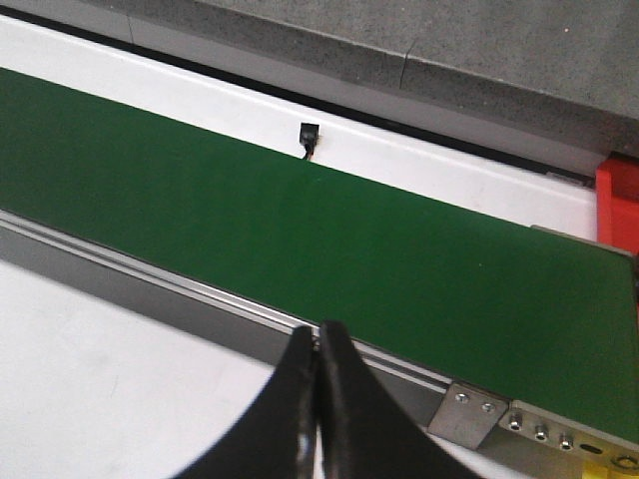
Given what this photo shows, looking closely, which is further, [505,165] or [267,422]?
[505,165]

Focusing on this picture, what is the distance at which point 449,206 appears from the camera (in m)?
0.388

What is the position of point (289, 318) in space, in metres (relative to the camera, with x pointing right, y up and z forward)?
(-0.017, -0.057, 0.309)

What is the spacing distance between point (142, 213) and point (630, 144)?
44.3cm

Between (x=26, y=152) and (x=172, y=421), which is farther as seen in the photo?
(x=26, y=152)

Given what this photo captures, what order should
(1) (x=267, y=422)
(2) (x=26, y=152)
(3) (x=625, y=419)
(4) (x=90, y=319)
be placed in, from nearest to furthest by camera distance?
(1) (x=267, y=422), (3) (x=625, y=419), (4) (x=90, y=319), (2) (x=26, y=152)

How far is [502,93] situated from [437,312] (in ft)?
0.887

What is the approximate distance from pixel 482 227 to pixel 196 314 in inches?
8.72

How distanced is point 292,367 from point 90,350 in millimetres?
318

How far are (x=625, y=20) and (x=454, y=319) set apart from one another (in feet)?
1.669

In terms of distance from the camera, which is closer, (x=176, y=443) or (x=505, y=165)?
(x=176, y=443)

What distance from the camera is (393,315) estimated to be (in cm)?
31.3

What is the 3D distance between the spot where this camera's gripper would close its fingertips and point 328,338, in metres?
0.016

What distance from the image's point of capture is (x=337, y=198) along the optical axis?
38.4 cm

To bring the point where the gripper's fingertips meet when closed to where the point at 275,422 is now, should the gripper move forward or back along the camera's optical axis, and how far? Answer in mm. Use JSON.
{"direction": "back", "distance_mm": 43}

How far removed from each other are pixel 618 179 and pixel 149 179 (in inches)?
17.75

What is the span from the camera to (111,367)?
0.350 meters

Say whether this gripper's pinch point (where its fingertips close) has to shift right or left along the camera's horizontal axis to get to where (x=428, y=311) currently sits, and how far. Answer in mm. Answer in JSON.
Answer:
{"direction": "right", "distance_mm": 69}

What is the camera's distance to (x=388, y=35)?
1.722 feet

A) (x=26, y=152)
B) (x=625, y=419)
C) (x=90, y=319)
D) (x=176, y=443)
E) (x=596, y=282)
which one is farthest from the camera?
(x=26, y=152)

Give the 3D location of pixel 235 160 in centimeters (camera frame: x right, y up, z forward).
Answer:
(-6.7, 5.6, 40.6)

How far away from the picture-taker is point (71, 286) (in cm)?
39.4

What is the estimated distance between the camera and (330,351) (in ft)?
0.316

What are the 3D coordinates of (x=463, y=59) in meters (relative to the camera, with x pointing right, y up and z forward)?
(0.149, 0.171, 0.502)

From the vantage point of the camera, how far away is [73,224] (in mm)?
346

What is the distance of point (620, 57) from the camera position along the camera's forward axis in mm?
531

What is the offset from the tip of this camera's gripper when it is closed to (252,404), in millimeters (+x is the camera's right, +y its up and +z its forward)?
(-13, 4, -39)
